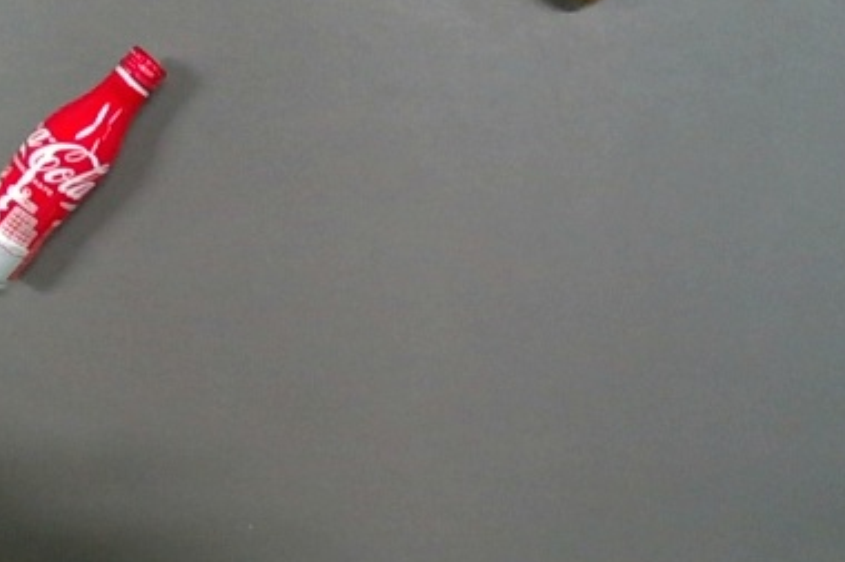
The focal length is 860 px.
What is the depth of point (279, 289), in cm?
62.0
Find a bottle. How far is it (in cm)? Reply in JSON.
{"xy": [63, 161], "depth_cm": 55.6}
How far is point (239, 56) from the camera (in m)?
0.59
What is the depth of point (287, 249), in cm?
61.6
